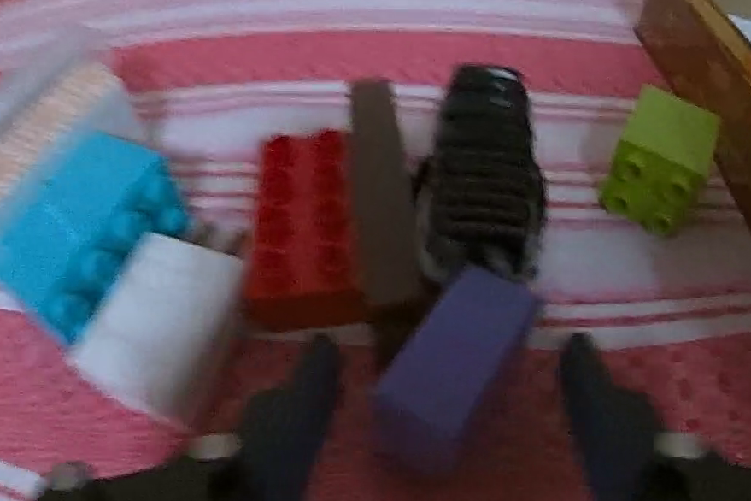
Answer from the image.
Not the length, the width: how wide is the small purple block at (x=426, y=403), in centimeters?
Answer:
Somewhere near 1.8 centimeters.
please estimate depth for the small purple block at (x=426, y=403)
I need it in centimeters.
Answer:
Estimated at 9.4 centimeters.
